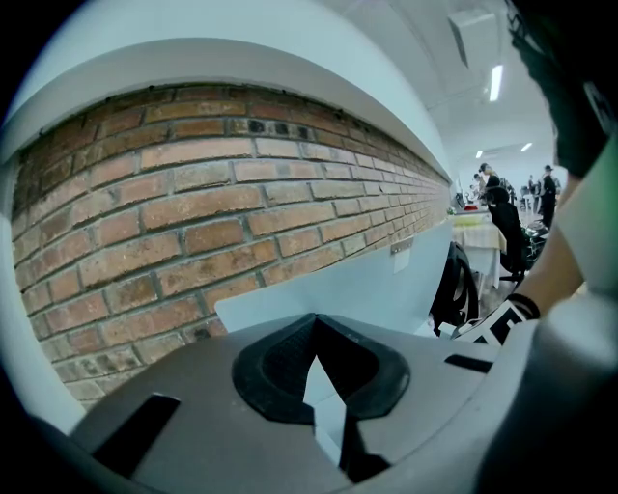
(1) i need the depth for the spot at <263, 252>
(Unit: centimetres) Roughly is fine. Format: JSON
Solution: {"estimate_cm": 29}
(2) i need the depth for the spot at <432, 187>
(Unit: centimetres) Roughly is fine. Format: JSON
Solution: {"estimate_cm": 122}
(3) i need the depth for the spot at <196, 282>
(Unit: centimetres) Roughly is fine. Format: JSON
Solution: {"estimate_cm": 22}
